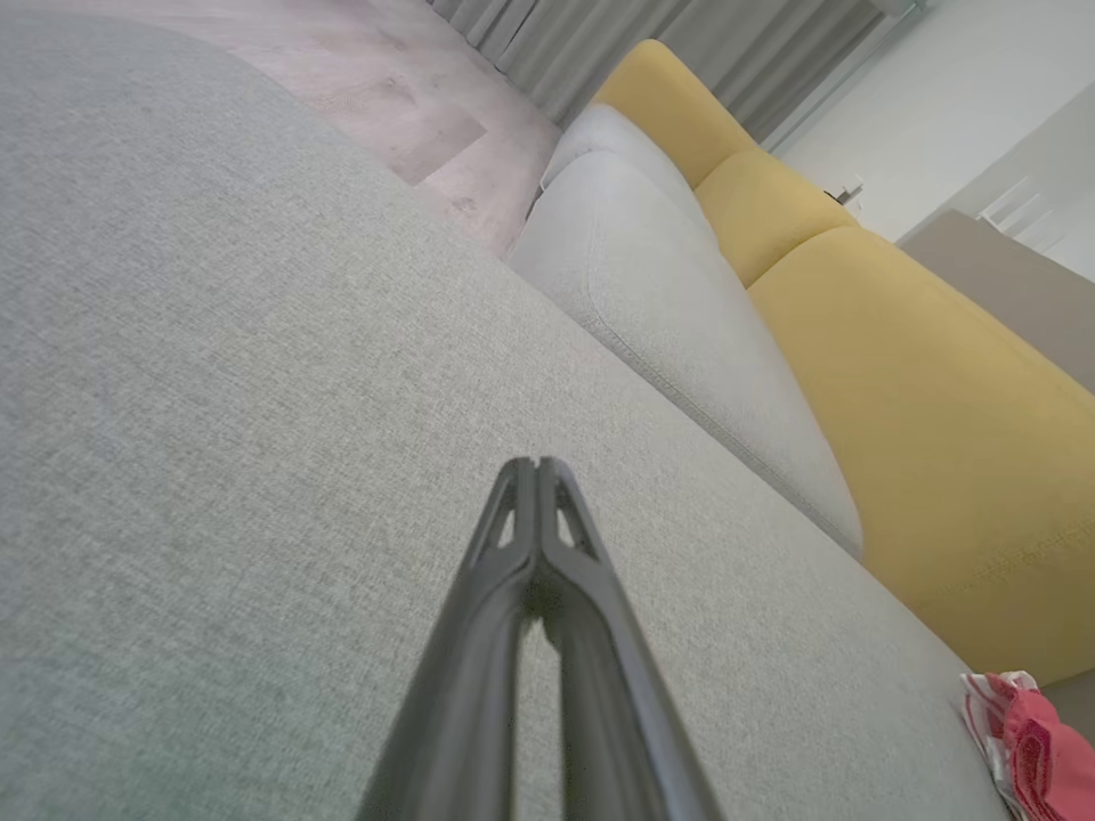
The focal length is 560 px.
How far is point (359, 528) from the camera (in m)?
0.168
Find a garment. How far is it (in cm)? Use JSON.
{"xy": [1044, 758], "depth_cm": 34.9}
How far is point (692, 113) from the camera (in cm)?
243.3
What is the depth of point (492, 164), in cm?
188.1
